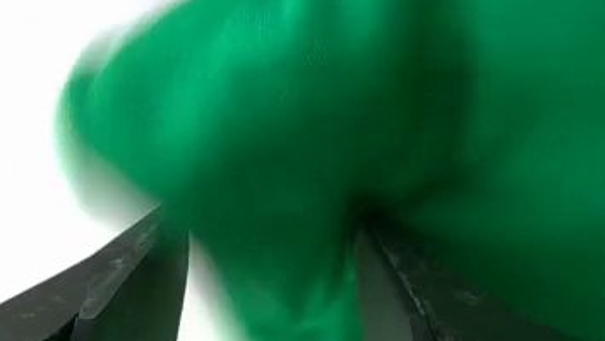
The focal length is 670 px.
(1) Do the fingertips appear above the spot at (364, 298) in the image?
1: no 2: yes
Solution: 2
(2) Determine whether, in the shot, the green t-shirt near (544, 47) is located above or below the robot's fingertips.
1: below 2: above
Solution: 2
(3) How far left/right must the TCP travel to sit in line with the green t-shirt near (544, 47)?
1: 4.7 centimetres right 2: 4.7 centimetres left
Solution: 1
